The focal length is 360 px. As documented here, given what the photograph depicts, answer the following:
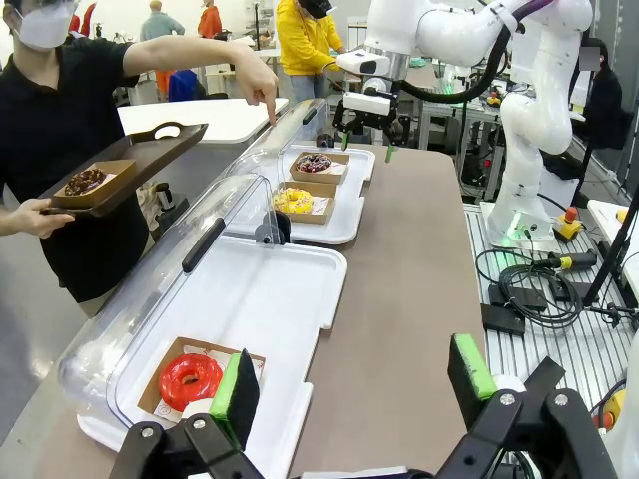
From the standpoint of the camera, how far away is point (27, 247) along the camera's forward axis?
7.014 ft

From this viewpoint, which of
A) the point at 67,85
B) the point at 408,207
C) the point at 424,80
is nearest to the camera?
the point at 67,85

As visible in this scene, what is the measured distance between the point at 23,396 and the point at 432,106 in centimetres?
296.8

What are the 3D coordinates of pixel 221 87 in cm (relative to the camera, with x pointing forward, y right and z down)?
(438.0, -129.3, -209.1)

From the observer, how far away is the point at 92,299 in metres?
0.802

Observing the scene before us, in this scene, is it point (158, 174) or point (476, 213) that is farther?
point (158, 174)

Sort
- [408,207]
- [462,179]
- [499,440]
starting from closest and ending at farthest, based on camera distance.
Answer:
[499,440] → [408,207] → [462,179]

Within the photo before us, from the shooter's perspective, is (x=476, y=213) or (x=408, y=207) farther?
(x=476, y=213)

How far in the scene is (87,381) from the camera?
0.964 ft

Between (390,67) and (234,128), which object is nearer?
(390,67)

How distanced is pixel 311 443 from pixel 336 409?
0.059 meters

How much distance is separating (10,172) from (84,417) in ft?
1.576

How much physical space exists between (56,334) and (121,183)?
1.555 metres

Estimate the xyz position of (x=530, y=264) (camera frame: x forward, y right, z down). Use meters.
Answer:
(0.843, 0.560, 0.053)

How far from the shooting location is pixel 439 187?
91.4cm

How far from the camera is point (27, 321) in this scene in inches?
62.69

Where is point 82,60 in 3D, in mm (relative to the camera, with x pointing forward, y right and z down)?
(572, -495, -387)

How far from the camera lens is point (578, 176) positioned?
1889mm

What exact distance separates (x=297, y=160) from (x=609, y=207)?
108.1 centimetres

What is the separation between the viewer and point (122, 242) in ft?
2.658

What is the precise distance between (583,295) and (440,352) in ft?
1.798

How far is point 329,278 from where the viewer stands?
0.627 m

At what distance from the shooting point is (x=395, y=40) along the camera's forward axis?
532 mm
